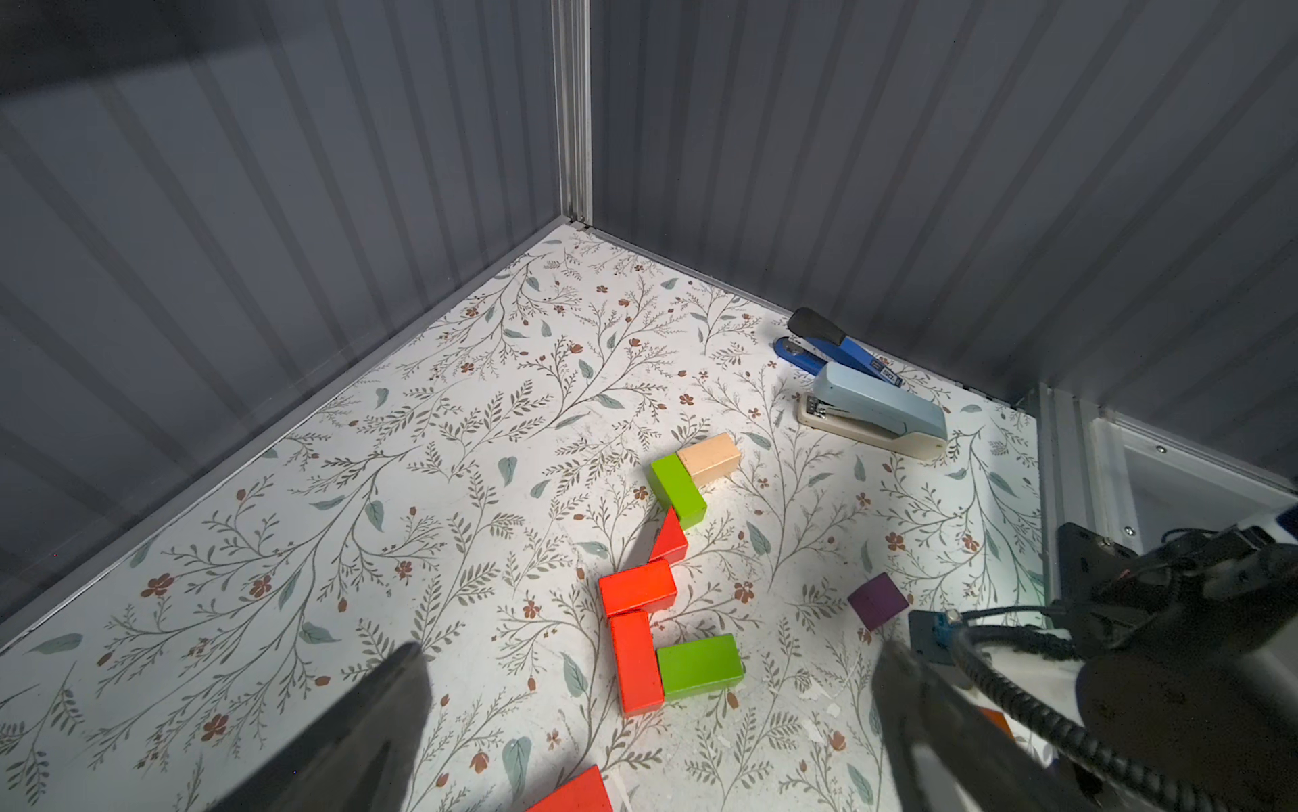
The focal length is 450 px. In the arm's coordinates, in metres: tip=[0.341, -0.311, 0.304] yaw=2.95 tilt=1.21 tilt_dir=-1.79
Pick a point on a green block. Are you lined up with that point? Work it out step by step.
Green block: at (700, 666)
Spot straight below the gripper: (617, 790)
Offset right in the picture ≈ 0.058 m
Offset up in the picture ≈ 0.065 m
Picture right, in the arm's axes = (cos(yaw), sin(yaw)) = (cos(2.95), sin(2.95)) = (-0.982, 0.190)
Picture up, in the arm's axes = (-sin(yaw), cos(yaw)) = (-0.190, -0.982)
Move = offset right × picture right + offset up × picture up = 0.058 × (-0.982, 0.190) + 0.065 × (-0.190, -0.982) = (-0.069, -0.053) m
Target = tip + move = (0.341, -0.311) + (-0.069, -0.053) = (0.272, -0.364) m
Distance to move = √((-0.069)² + (-0.053)²) = 0.087 m
Lined up (within 0.02 m)? 0.087 ≥ 0.02, so no
